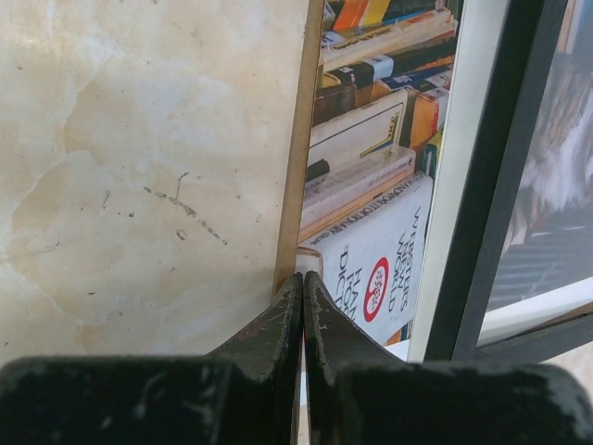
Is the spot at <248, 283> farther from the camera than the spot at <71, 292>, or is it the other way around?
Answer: the spot at <248, 283>
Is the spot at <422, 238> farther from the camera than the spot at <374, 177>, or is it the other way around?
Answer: the spot at <422, 238>
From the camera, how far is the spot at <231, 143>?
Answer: 5.0 inches
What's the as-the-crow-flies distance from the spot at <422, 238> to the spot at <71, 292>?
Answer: 5.7 inches
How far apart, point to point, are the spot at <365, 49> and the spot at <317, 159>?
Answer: 1.7 inches
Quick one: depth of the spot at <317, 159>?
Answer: 5.7 inches
